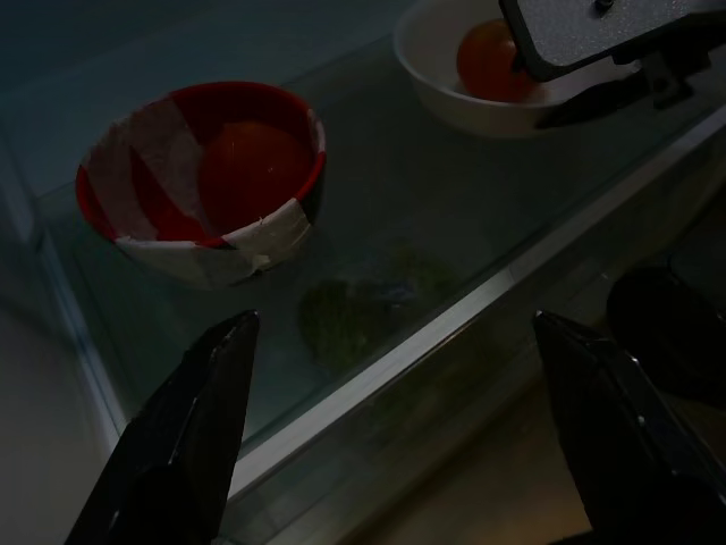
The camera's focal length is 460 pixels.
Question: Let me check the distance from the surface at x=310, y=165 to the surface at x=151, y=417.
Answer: 212 mm

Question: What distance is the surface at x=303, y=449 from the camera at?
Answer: 219 mm

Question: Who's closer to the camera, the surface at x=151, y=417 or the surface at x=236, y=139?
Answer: the surface at x=151, y=417

